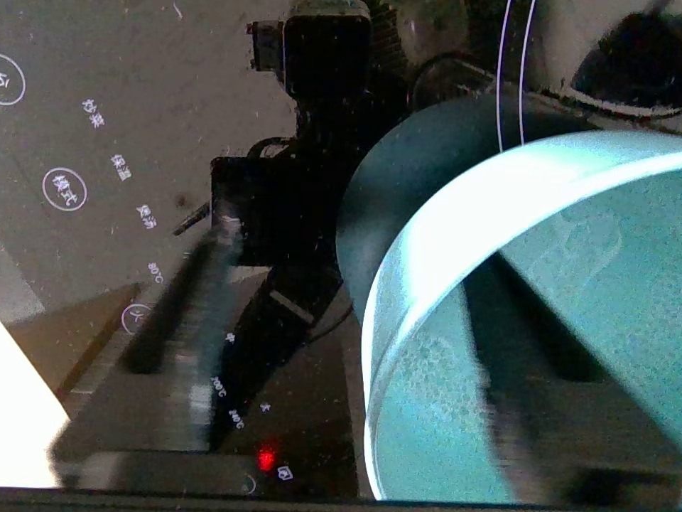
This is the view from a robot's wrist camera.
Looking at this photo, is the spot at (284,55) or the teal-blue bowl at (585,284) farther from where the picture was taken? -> The teal-blue bowl at (585,284)
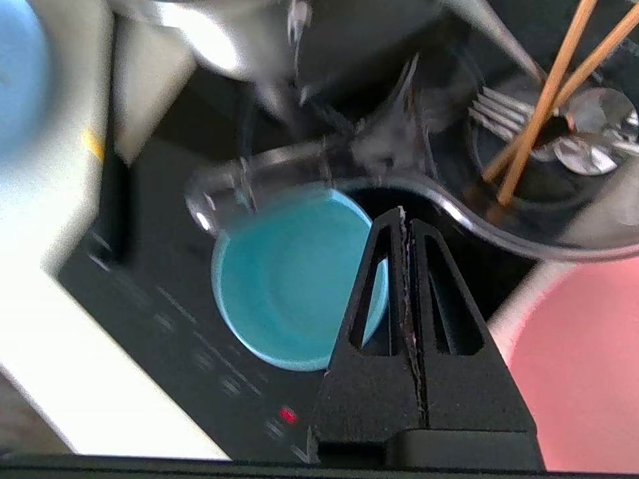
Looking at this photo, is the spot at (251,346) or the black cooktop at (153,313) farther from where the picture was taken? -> The black cooktop at (153,313)
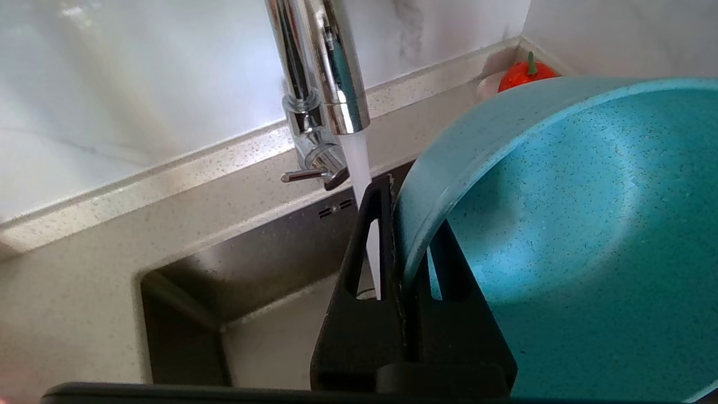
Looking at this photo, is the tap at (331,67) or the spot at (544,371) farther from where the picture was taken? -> The tap at (331,67)
